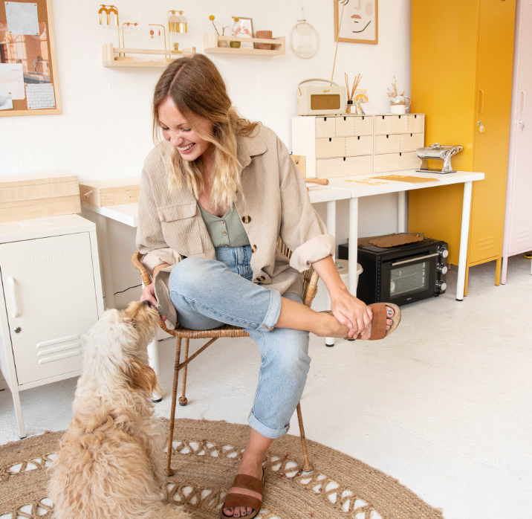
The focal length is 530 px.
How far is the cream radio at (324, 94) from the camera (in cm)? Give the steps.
Edge pixels: (296, 96), (345, 96)
Actual span ≈ 27.0 cm
Span in pixels = 345 - 296 = 49 px
Distance from the camera = focal length × actual span / span in pixels = 530 × 27.0 / 49 = 292.0 cm
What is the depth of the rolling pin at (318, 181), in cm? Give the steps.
Edge pixels: (304, 180), (328, 182)
Actual span ≈ 11.9 cm
Span in pixels = √((328 - 304)² + (182 - 180)²) = 24 px
Distance from the camera = focal length × actual span / span in pixels = 530 × 11.9 / 24 = 262.8 cm
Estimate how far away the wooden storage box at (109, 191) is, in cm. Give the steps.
Edge pixels: (79, 195), (139, 189)
Actual span ≈ 25.3 cm
Span in pixels = √((139 - 79)² + (195 - 189)²) = 60 px
Distance from the camera = focal length × actual span / span in pixels = 530 × 25.3 / 60 = 223.5 cm
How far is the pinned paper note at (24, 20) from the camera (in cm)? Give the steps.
Edge pixels: (6, 18), (37, 18)
Actual span ≈ 12.8 cm
Span in pixels = 37 - 6 = 31 px
Distance from the camera = focal length × actual span / span in pixels = 530 × 12.8 / 31 = 218.8 cm
